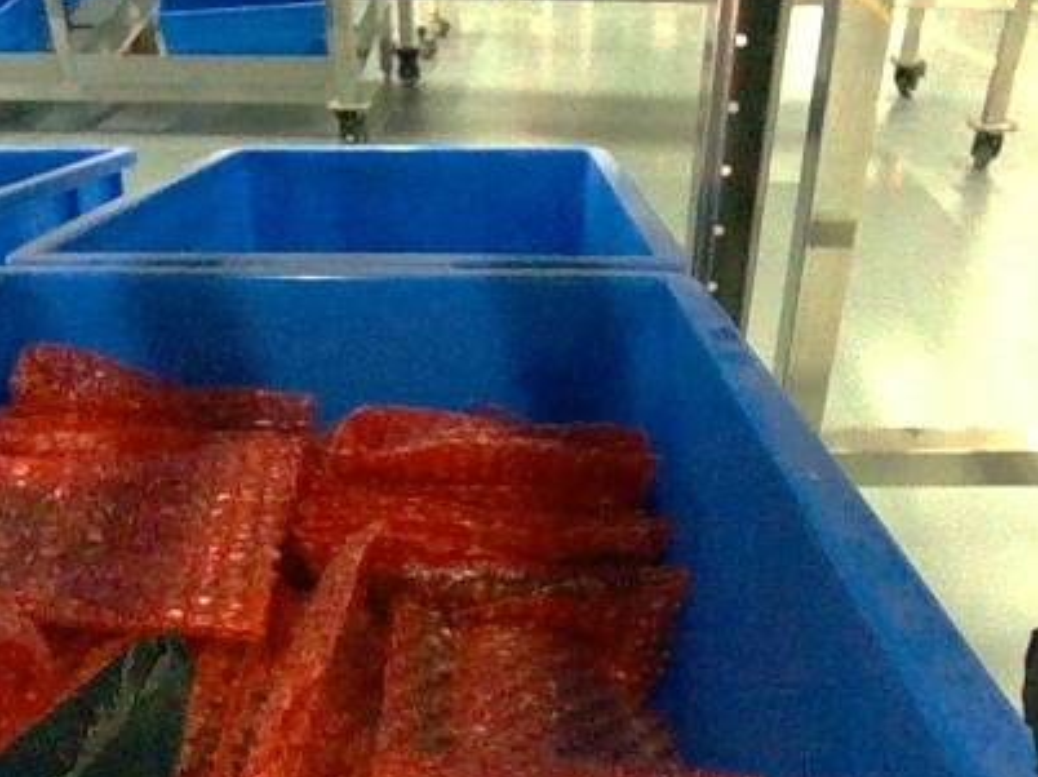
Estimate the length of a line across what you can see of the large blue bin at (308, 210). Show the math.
Physical span ≈ 34.8 cm
Endpoints: (99, 210), (651, 210)
Apparent span = 651 - 99 = 552 px
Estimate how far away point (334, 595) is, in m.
0.355
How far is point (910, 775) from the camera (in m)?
0.189
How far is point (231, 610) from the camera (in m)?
0.348
